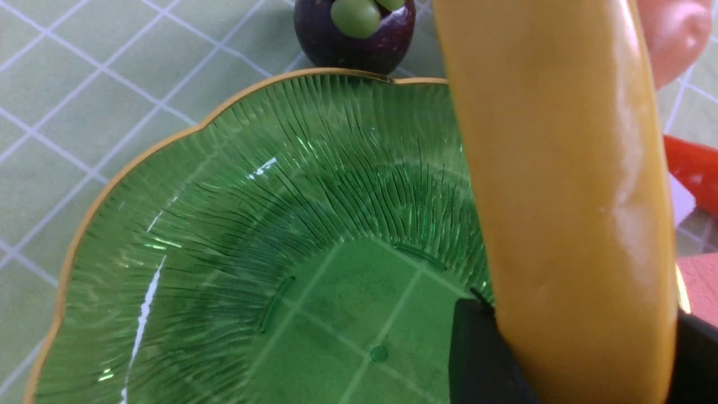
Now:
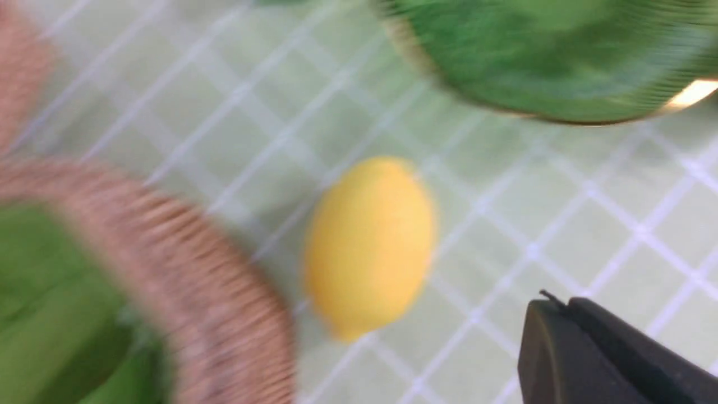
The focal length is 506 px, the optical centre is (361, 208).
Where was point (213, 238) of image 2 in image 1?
out of view
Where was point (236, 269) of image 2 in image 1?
out of view
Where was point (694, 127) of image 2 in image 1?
out of view
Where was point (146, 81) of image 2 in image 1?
out of view
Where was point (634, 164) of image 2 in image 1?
out of view
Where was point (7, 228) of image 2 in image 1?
out of view
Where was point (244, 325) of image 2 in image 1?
out of view
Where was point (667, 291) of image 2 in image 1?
out of view
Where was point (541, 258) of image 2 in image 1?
out of view
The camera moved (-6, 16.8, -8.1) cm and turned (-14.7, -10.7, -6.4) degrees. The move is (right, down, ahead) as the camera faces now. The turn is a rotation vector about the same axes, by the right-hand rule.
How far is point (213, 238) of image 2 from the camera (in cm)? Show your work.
Match in image 1: out of view, so can't triangulate
Depth by eye ~ 24.8 cm
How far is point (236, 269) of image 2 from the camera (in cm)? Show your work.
Match in image 1: out of view, so can't triangulate
Depth by eye ~ 23.9 cm
